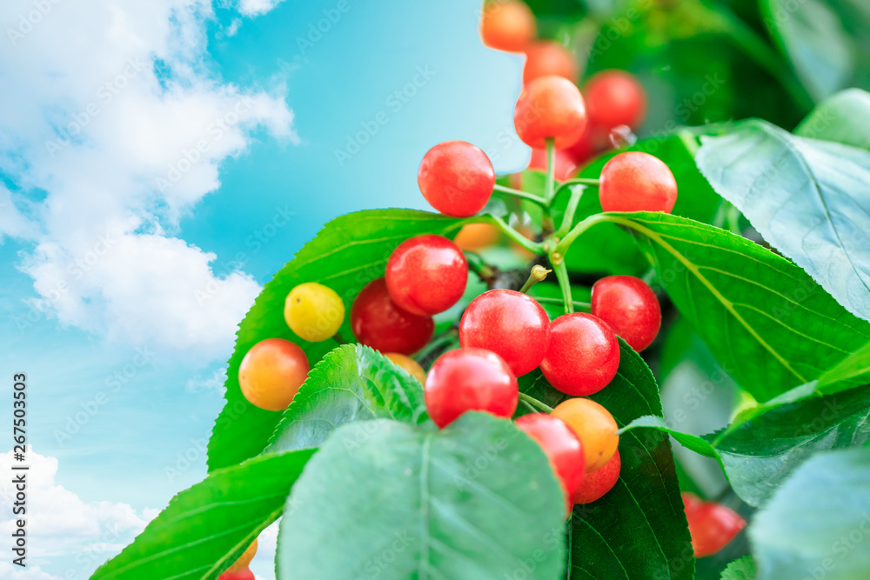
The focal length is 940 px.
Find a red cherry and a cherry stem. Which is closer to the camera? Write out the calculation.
Red cherry: pixel (470, 385), depth: about 12.2 cm
Cherry stem: pixel (550, 170), depth: about 18.4 cm
Comparison: 12.2 < 18.4
Closer to the camera: red cherry
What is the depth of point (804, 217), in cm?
16.7
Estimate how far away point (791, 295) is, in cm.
16.1
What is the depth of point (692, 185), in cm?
21.6
